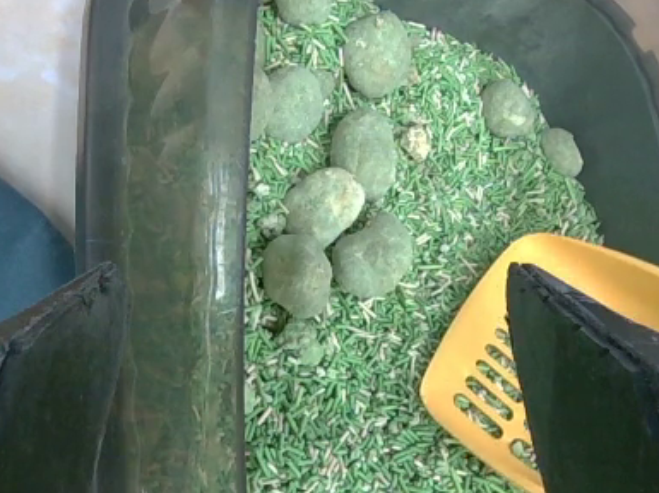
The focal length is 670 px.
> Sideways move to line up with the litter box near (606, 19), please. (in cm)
It comes to 13.1 centimetres to the right.
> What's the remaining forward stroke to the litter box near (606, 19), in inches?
Approximately 6.9 inches.
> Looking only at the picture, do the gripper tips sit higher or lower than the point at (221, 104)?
In the picture, the gripper tips appear lower than the point at (221, 104).
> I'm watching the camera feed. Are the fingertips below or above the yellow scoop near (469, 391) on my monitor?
The fingertips appear above the yellow scoop near (469, 391) in the photo.
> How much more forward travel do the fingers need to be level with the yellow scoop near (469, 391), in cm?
I'd say 2.0 centimetres.
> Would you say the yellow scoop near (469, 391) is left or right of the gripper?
I'd say right.
